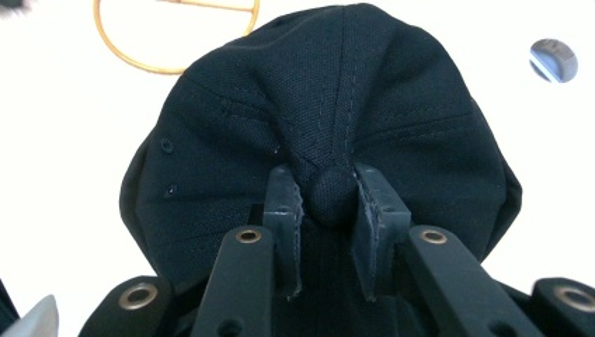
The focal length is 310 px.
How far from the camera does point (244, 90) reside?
0.377ft

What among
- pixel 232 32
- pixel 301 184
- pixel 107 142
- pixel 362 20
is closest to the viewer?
pixel 301 184

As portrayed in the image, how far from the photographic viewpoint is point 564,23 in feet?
1.014

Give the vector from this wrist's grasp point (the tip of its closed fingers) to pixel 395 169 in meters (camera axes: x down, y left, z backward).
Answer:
(-0.006, -0.030, -0.008)

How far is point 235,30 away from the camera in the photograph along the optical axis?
29.4 cm

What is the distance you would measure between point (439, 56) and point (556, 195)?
23.1cm

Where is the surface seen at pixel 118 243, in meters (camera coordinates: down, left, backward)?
(0.061, 0.145, -0.246)

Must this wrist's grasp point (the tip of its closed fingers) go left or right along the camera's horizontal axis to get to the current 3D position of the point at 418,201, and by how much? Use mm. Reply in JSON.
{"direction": "right", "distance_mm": 39}

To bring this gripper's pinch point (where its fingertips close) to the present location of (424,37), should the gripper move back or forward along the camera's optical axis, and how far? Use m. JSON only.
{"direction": "forward", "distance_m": 0.020}

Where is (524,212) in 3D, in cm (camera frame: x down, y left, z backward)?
(4.0, -20.2, -26.9)

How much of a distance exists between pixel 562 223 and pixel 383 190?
0.283 m

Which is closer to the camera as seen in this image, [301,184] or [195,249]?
[301,184]

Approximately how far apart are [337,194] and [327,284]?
0.029 meters

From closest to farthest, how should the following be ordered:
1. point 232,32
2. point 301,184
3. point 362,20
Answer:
1. point 301,184
2. point 362,20
3. point 232,32

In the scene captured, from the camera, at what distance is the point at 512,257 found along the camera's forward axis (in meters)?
0.260

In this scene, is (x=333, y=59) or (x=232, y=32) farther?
(x=232, y=32)

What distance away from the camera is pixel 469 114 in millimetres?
125

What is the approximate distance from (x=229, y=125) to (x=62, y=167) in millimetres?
225

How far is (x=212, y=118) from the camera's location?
0.120 m

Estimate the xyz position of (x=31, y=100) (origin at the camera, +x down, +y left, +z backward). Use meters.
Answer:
(-0.060, 0.237, -0.270)

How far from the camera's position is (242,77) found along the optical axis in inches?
4.55

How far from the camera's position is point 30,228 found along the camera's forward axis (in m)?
0.246

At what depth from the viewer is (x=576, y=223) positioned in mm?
268

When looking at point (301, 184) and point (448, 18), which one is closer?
point (301, 184)

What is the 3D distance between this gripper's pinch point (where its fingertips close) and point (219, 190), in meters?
0.042
